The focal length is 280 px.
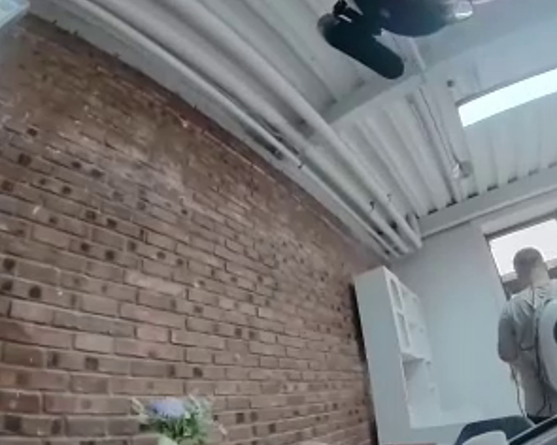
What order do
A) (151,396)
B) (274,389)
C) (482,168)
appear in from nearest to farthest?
(151,396)
(274,389)
(482,168)

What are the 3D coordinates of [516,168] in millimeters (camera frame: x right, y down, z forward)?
(2414, -725, 2537)

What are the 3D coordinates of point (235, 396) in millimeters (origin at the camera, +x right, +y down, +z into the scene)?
(-177, 648, 935)

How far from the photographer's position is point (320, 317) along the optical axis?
1634 millimetres

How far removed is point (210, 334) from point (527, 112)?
292.3 cm

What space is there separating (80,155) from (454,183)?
3.096 m

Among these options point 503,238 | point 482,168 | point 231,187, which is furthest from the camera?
point 503,238

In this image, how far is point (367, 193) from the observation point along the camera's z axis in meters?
2.401

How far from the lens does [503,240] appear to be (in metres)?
2.827

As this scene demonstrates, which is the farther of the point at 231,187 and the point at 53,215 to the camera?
the point at 231,187

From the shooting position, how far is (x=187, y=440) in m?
0.546

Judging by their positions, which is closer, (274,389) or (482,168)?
(274,389)

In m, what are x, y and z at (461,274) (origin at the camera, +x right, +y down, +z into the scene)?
(1.921, 0.446, 2.653)

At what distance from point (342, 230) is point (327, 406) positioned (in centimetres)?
155.7

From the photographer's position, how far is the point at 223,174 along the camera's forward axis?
154.8 cm

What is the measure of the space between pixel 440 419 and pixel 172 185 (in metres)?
2.656

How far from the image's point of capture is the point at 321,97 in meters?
2.041

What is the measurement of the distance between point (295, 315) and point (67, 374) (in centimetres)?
109.7

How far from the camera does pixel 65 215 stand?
0.823 m

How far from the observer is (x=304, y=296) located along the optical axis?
1604 mm

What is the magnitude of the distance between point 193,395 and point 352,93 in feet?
6.683

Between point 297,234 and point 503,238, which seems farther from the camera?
point 503,238

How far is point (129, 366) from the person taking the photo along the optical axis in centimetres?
73.2
